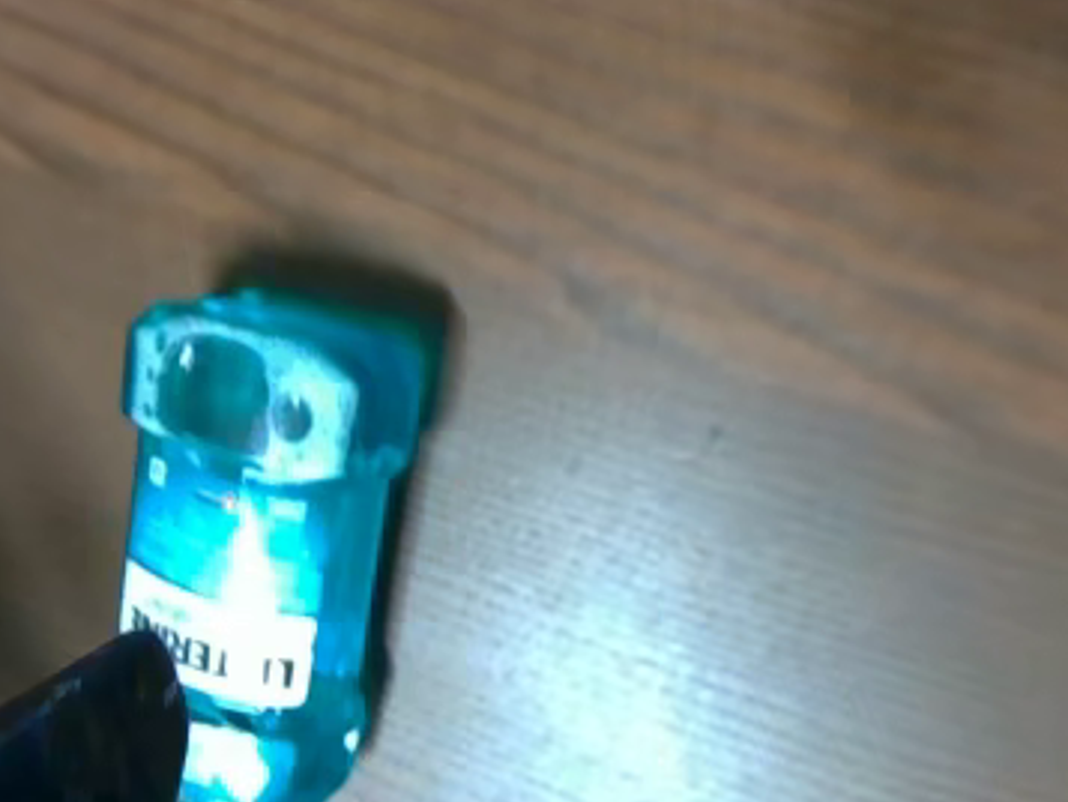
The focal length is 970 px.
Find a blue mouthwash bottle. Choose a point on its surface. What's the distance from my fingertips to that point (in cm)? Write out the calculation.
Where the fingertips would meet: at (647, 699), depth ≈ 9.5 cm
Blue mouthwash bottle: at (276, 381), depth ≈ 23.4 cm
Forward = object depth − fingertip depth = 23.4 − 9.5 = 13.9 cm
Right of the fingertips ≈ -9.0 cm
Down from the fingertips ≈ -2.5 cm
Straight-line distance = √(forward² + right² + down²) = √(13.9² + (-9.0)² + (-2.5)²) = 16.7 cm
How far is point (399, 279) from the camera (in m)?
0.26
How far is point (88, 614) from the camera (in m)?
0.30
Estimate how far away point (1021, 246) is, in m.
0.23
